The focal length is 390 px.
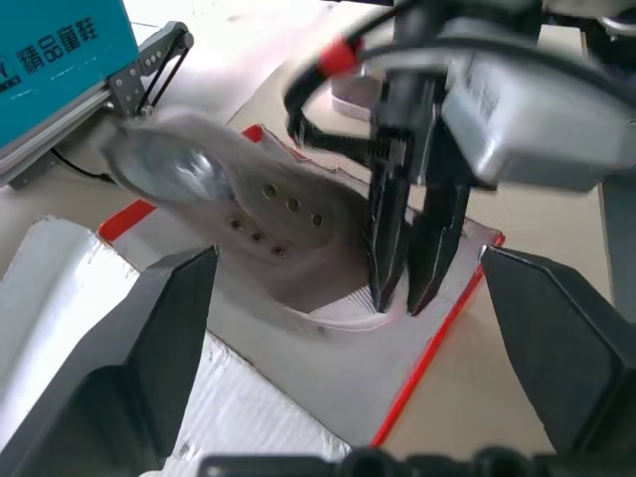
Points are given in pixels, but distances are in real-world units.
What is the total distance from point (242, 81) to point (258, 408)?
1.464 feet

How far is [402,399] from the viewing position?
237mm

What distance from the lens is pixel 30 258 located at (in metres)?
0.223

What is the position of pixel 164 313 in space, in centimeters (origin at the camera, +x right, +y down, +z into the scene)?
(-2.8, 1.3, 7.2)

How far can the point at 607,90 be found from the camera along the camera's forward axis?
0.393ft

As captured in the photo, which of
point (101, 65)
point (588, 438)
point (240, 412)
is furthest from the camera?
point (101, 65)

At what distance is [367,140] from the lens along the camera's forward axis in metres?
0.188

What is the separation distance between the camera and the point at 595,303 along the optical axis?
0.230 ft

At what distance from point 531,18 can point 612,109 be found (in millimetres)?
63

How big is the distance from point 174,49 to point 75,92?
0.144 meters

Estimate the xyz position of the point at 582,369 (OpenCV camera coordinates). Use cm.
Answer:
(4.6, 2.2, 6.6)

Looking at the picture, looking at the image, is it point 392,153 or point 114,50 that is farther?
point 114,50

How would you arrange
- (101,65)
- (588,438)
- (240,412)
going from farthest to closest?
(101,65), (240,412), (588,438)

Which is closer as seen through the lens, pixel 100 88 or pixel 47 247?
pixel 47 247

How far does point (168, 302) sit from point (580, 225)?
35.2 centimetres

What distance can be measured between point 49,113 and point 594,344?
1.404 ft

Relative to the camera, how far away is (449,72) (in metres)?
0.146

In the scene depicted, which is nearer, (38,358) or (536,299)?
(536,299)

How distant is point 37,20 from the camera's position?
0.321 metres

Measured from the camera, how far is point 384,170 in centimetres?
18.2

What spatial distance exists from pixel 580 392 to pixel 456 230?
134 mm

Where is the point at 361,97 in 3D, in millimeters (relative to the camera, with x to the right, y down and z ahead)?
(48, -153, 419)

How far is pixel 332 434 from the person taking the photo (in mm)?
157
